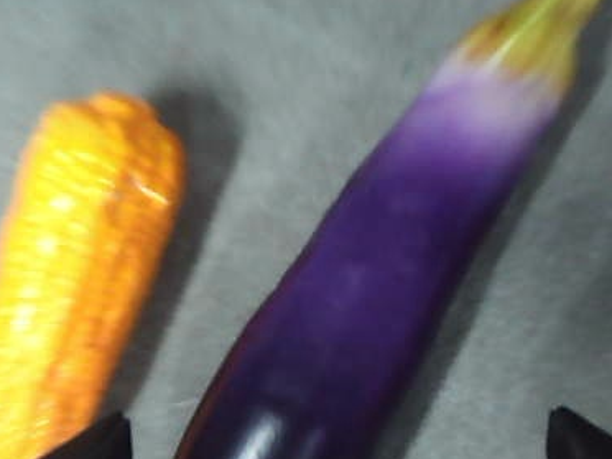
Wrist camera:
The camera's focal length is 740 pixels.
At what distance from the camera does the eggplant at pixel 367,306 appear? 18.4 centimeters
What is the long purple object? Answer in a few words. an eggplant
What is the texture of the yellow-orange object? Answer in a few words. bumpy and shiny
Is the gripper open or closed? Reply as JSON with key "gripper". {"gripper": "open"}
